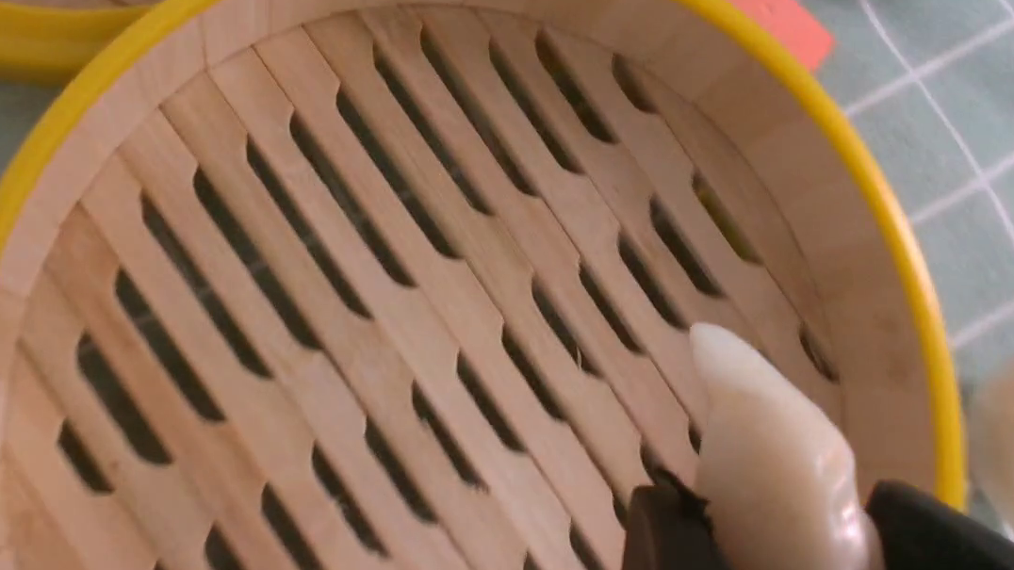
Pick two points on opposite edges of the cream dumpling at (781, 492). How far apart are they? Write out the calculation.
Physical span ≈ 1.8 cm
Endpoints: (709, 515), (854, 470)
Span in pixels = √((854 - 709)² + (515 - 470)²) = 152 px
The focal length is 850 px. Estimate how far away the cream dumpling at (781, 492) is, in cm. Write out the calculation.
Depth = focal length × physical span / span in pixels = 850 × 1.8 / 152 = 10.1 cm
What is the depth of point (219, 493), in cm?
19.7
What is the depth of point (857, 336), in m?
0.212
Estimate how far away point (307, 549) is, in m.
0.201
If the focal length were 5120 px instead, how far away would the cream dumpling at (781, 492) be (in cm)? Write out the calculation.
Depth = focal length × physical span / span in pixels = 5120 × 1.8 / 152 = 60.6 cm
